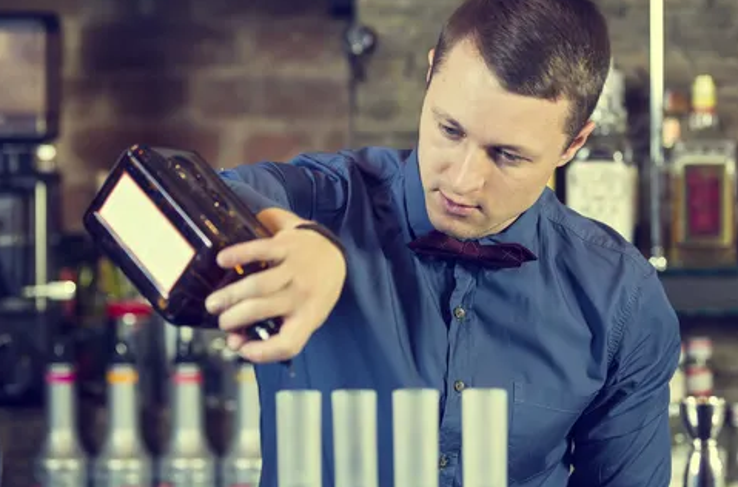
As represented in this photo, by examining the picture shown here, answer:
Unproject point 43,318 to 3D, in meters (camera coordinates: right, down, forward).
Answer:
(-0.58, 0.13, 2.84)

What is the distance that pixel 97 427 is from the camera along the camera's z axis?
2961 millimetres

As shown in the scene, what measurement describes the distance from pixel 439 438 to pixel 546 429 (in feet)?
0.43

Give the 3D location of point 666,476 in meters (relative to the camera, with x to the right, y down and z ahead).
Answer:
(0.34, 0.27, 1.82)

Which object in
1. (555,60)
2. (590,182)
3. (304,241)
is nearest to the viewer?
(304,241)

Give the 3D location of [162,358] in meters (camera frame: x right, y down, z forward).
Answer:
(-0.37, 0.21, 2.87)

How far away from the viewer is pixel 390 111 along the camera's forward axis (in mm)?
2798

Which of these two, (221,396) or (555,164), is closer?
(555,164)

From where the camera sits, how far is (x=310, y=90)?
3.08 metres

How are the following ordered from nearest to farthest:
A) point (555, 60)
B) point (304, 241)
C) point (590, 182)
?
point (304, 241) < point (555, 60) < point (590, 182)

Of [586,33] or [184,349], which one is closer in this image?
[586,33]

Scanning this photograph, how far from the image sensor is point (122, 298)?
2924 mm

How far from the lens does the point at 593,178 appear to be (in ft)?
8.93

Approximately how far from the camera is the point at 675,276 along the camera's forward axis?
2682 mm

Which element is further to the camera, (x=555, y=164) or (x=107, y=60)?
(x=107, y=60)

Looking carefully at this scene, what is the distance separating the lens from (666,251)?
279 cm

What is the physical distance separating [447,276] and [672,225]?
1.11 meters

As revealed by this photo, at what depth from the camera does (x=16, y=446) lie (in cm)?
299

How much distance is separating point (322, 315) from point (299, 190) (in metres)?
0.51

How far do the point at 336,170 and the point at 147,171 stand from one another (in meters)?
0.56

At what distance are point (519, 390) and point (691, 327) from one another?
121 cm

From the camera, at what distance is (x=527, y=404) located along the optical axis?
5.74ft

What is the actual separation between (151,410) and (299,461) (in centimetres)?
156
